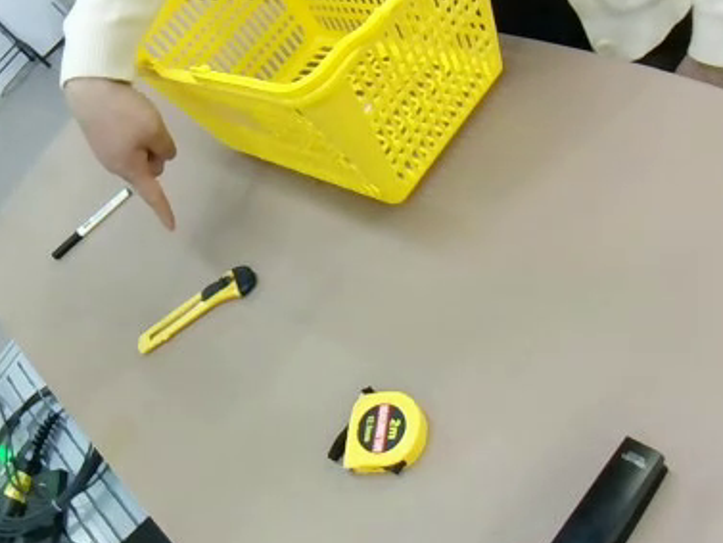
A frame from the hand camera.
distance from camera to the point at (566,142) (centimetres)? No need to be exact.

Roughly 59 cm.

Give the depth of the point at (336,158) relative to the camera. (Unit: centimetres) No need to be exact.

Roughly 59 cm.

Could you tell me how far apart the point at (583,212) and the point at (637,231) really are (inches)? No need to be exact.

Roughly 2 in.

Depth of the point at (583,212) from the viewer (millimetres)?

Roughly 548 mm.

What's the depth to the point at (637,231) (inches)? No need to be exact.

Roughly 20 in.

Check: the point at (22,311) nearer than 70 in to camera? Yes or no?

Yes.

